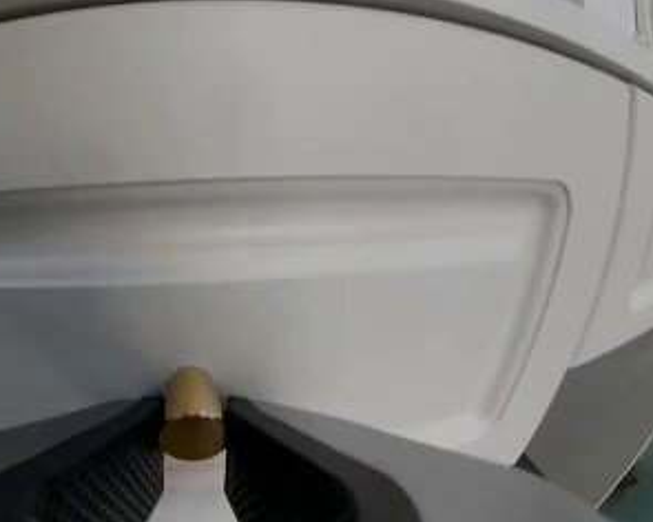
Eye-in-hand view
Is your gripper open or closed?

Your gripper is partly open, with its fingers on either side of the gold knob.

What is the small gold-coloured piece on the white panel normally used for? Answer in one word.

Pulling

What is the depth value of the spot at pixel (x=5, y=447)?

It's 48 mm away.

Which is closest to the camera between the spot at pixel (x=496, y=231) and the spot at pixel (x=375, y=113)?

Pretty sure it's the spot at pixel (x=375, y=113).

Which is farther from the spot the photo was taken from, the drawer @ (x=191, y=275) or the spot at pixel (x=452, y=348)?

Probably the spot at pixel (x=452, y=348).

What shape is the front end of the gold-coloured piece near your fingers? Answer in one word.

Round

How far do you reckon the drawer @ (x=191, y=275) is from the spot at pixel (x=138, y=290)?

They're about 25 mm apart.

